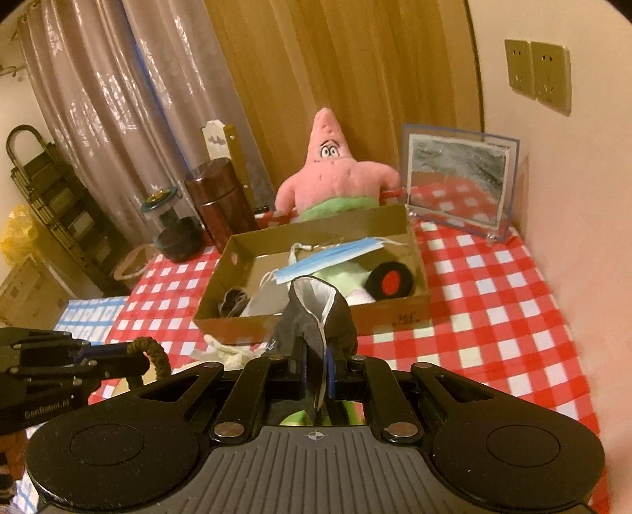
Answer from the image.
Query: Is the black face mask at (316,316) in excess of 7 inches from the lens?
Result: Nope.
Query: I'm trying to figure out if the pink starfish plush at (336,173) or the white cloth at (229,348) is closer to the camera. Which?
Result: It's the white cloth.
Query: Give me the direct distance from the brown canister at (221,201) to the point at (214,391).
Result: They're about 20.8 inches apart.
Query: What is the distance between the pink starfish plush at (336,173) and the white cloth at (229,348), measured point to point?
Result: Around 13.3 inches, point to point.
